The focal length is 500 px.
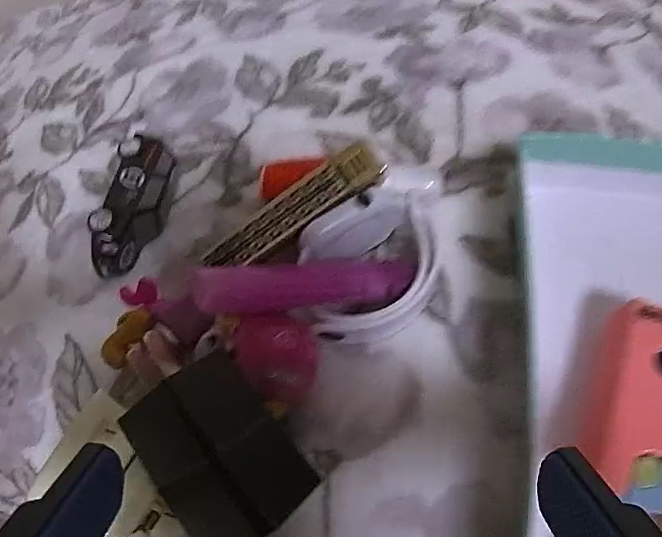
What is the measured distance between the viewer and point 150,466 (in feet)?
0.45

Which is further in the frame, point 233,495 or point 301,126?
point 301,126

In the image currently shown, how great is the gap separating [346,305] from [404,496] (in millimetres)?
68

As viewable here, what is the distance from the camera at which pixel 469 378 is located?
6.61 inches

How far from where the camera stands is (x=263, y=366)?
14.8 centimetres

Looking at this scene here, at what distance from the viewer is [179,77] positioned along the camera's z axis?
0.972 ft

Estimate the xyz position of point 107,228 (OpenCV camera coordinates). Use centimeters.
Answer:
(-9.3, -1.8, 19.6)

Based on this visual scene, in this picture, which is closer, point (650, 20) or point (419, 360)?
point (419, 360)

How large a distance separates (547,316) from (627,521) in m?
0.11

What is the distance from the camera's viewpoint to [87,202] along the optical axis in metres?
0.25

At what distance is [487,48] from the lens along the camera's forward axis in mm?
263

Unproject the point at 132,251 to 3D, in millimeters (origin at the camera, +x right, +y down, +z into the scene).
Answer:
(-88, -8, 213)

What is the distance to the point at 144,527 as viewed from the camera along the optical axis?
14.0 centimetres

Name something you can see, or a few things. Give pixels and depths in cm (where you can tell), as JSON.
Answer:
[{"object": "black toy car", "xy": [134, 204], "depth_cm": 20.7}, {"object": "magenta tube", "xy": [301, 286], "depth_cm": 16.0}, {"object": "black cube", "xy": [220, 453], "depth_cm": 12.1}, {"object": "white ring-shaped container", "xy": [400, 257]}, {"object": "gold patterned bar", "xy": [297, 216], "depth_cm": 18.4}, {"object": "coral phone case", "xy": [649, 379], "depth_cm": 13.3}]

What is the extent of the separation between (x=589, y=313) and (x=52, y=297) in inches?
9.40

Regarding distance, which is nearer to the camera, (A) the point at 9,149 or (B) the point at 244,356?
(B) the point at 244,356

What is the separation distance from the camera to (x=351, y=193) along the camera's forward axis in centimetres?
18.1

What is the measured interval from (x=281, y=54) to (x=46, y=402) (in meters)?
0.23
